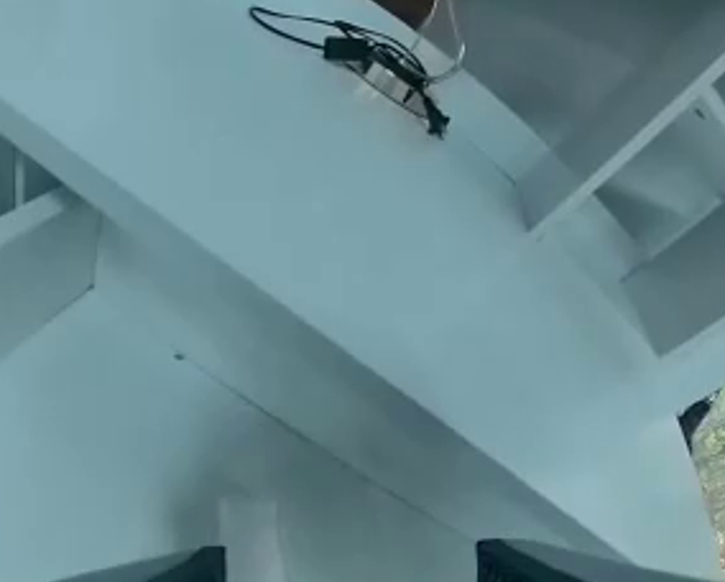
So how far away from us is the point at (585, 276) in this picture, in centimeters? Tell me briefly. Answer: It's about 48.6 cm away.
What is the Euclidean distance between the point at (358, 440) and the point at (144, 511), in centimeters? Tell me briefly. Answer: approx 12.9 cm
What's the range from the camera to the point at (24, 282), in centimeters? Tell me briefly. Answer: I'd estimate 15.3 cm.
Depth-wise, which is further back, the point at (276, 70) or the point at (144, 511)? Tell me briefly. Answer: The point at (276, 70) sits farther back.
Next: the point at (537, 287) or the point at (274, 266), which is closer to the camera? Tell me briefly. Answer: The point at (274, 266) is in front.
From where this photo was taken, how far away is the point at (358, 440), in centimeters? Tell me briefly. Answer: It's roughly 22.5 cm from the lens.
What is the direct line distance between the point at (537, 287) and the point at (24, 282), in centimeters? Tell me briefly. Answer: 35.4 cm
Please compute the straight-line distance between the point at (276, 70) and the point at (585, 276). Report lengths in centimeters. Tell me briefly. Answer: 44.1 cm
